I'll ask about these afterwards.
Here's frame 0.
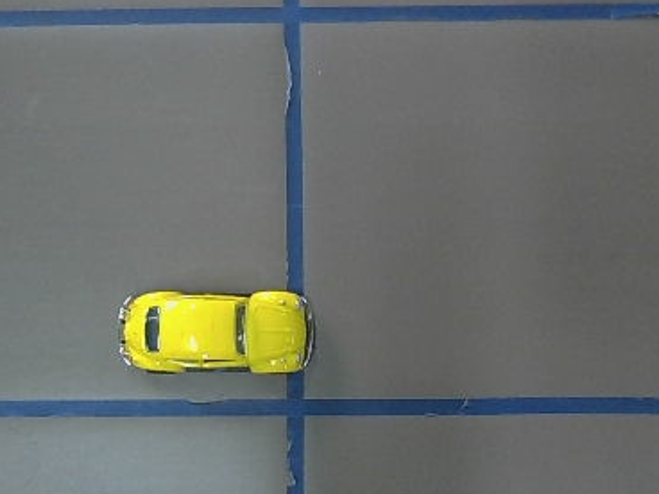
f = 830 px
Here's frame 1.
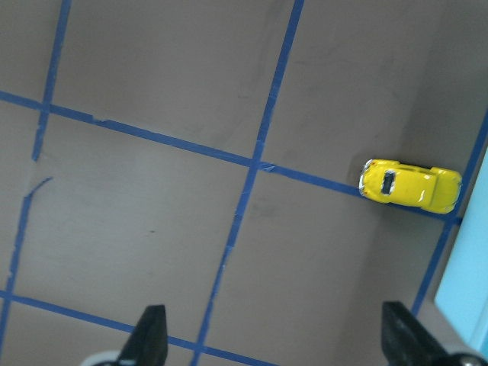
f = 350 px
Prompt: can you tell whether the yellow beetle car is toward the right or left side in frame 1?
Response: right

